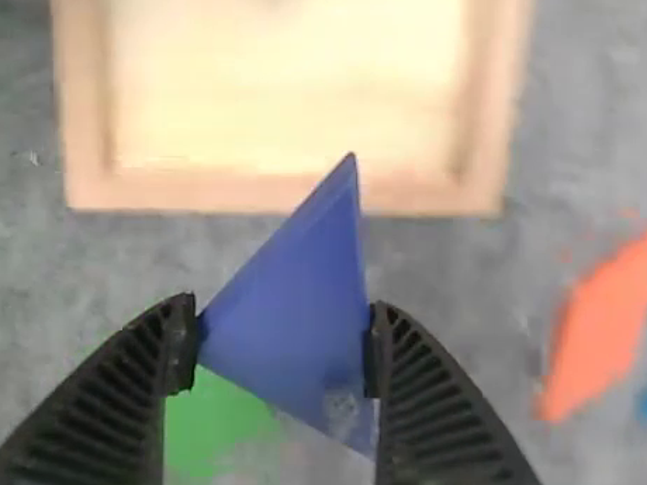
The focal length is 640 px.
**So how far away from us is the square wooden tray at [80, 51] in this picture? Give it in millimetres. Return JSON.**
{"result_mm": 153}

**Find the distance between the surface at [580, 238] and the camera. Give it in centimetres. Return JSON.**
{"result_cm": 22.1}

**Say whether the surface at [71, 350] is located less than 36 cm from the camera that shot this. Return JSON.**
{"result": true}

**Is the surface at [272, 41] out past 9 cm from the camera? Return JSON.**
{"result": true}

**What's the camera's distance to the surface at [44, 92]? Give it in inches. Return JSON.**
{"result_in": 6.2}

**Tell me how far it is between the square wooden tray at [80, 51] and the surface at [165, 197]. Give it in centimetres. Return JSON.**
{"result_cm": 4.3}

